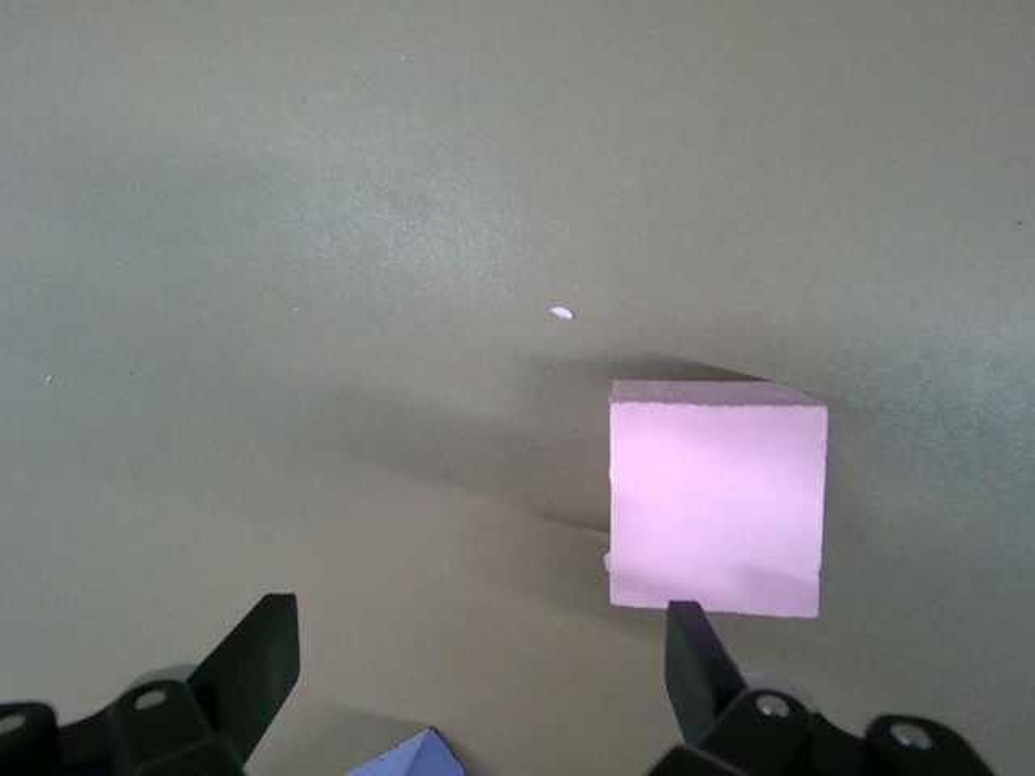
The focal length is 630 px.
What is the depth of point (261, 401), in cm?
26.5
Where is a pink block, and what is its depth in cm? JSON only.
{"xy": [717, 461], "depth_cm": 17.6}
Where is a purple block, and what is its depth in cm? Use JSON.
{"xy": [418, 747], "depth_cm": 26.1}
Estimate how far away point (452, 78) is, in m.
0.23
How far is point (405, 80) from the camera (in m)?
0.23
